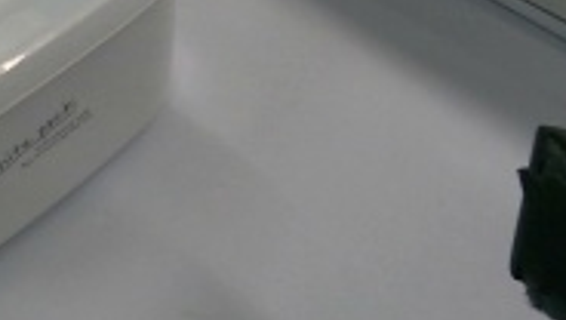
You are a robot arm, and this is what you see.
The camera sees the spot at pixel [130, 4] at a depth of twelve centimetres.
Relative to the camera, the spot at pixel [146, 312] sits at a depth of sixteen centimetres.
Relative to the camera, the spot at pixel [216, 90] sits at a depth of nineteen centimetres.
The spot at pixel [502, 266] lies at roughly eighteen centimetres from the camera.
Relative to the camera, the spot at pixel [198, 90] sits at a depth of nineteen centimetres.
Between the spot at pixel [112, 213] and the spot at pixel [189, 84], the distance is five centimetres.
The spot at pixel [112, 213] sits seventeen centimetres from the camera.
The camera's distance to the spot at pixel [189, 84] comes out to nineteen centimetres.
